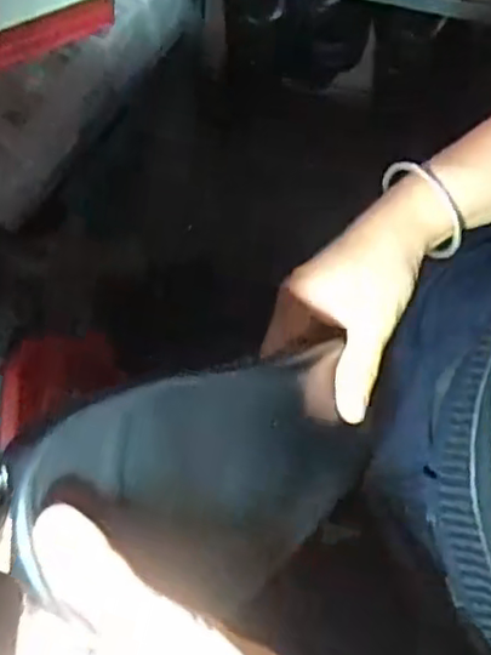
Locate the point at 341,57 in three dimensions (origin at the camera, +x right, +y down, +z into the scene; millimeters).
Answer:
(125, -356, 1001)

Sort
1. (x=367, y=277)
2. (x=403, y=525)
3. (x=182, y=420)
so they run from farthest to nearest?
1. (x=403, y=525)
2. (x=367, y=277)
3. (x=182, y=420)

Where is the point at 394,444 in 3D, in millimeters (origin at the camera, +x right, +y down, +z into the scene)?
(97, 76, 523)

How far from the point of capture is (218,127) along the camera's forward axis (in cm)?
93.8

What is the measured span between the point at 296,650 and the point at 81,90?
581 mm

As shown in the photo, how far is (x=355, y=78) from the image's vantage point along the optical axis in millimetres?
1029

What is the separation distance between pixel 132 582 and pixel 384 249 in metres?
0.259

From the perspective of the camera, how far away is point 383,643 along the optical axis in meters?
0.484

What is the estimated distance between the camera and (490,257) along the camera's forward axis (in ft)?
1.621

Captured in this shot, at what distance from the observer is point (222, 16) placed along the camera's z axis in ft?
3.094

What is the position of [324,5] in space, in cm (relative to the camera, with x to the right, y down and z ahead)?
(9.6, -39.5, 92.4)

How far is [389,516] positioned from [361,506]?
1.8 centimetres

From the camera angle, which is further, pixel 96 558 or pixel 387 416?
pixel 387 416

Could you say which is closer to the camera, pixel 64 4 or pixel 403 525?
pixel 64 4

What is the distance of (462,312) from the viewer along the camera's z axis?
508mm

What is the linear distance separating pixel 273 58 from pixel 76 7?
1.941ft

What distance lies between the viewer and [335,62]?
39.69 inches

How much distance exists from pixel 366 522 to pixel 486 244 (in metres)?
0.193

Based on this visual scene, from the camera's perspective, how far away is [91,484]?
26.7 cm

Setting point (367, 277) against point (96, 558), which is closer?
point (96, 558)

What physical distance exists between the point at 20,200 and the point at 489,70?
594 millimetres

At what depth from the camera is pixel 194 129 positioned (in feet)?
3.008

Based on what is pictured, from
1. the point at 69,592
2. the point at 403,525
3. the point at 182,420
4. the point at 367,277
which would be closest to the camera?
the point at 69,592
